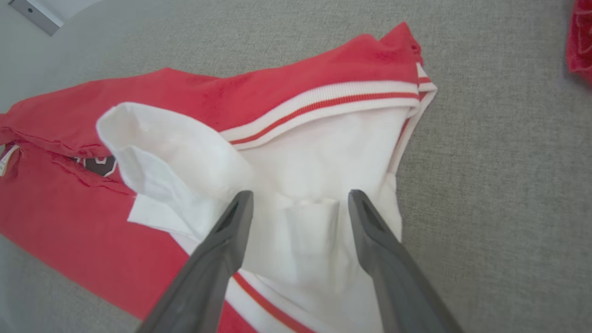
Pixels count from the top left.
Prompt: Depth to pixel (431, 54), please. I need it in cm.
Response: 14.0

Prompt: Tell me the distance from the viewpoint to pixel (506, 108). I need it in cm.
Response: 11.4

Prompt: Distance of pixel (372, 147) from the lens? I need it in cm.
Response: 11.3

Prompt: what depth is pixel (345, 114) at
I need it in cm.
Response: 12.0

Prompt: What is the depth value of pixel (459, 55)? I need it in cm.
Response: 13.4

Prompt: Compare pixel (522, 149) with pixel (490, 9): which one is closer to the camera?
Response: pixel (522, 149)

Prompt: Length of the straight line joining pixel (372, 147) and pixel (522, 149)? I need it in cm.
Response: 6.6

